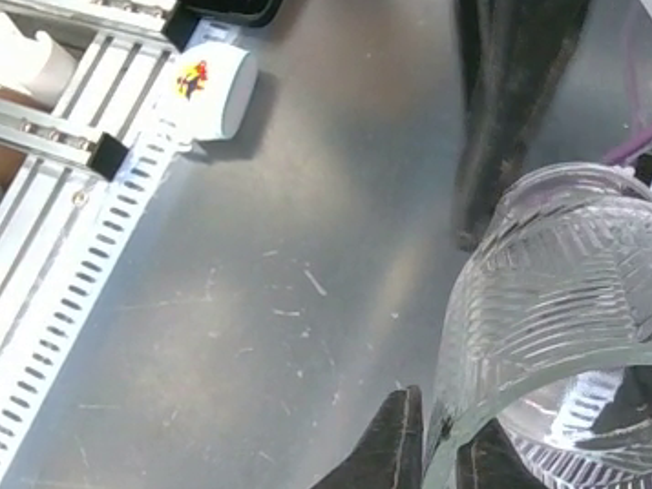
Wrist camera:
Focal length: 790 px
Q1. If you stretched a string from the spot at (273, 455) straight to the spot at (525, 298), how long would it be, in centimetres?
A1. Roughly 39.5 cm.

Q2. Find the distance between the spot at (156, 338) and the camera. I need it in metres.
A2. Estimated at 0.567 m.

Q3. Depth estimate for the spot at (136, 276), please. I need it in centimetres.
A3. I'd say 59.3 cm.

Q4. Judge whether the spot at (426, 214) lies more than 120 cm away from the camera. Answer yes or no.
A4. no

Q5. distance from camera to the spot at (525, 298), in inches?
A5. 5.2 in from the camera.

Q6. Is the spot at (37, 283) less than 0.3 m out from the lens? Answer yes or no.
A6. no

